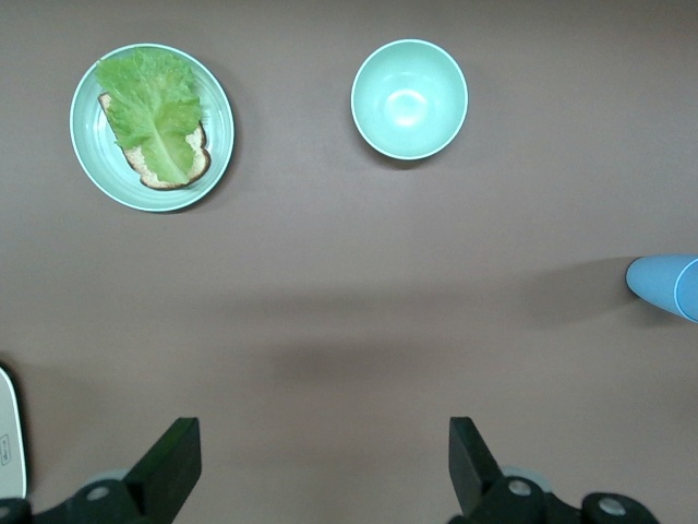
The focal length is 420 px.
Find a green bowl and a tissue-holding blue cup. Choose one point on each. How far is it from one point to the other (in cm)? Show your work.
Green bowl: pixel (410, 90), depth: about 52.1 cm
Tissue-holding blue cup: pixel (662, 278), depth: about 49.3 cm
Gap across the image: about 37.4 cm
Depth gap = 52.1 - 49.3 = 2.8 cm
Total distance = sqrt(gap across the image^2 + depth gap^2) = sqrt(37.4^2 + 2.8^2) = 37.5 cm
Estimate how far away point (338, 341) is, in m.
0.577
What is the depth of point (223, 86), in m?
0.532
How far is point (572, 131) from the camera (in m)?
0.542
